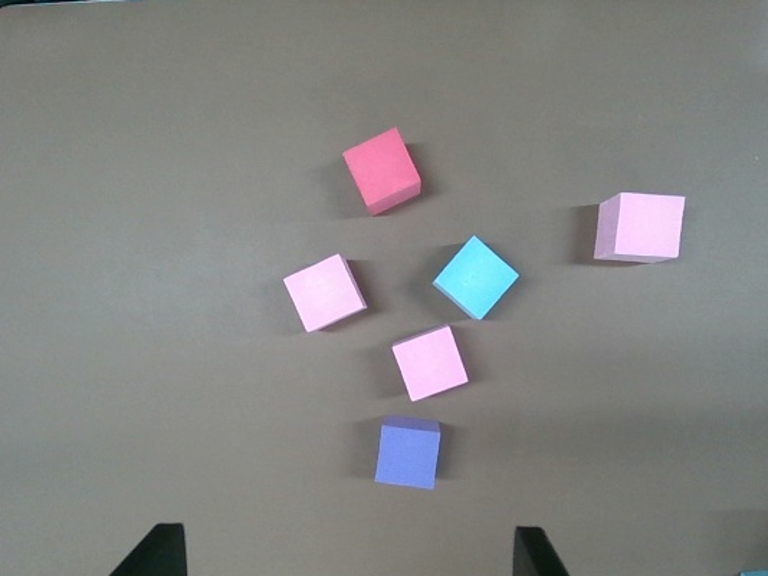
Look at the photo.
**Suppose a hand passes sideways just in front of the lens, blocking the blue block @ [476, 277] later than the pink cube @ [640, 226]. From which side, left or right, did it enter?**
right

**Which way, right or left in the camera's view, would the pink block @ [381, 165] move if kicked on the side turned away from the pink cube @ [640, 226]?**
right

